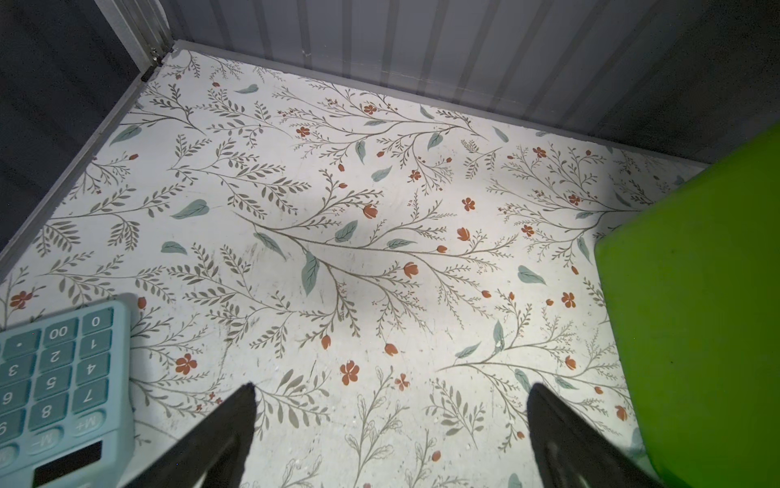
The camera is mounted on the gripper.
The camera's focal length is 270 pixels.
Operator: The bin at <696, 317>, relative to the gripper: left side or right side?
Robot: right
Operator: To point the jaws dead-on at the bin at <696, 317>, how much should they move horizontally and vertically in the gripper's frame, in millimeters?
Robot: 240 to the right, 55 down
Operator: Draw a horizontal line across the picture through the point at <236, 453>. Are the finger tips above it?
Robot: yes
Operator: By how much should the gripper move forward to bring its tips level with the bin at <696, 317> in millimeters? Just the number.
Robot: 101
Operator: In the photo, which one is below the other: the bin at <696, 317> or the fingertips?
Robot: the fingertips
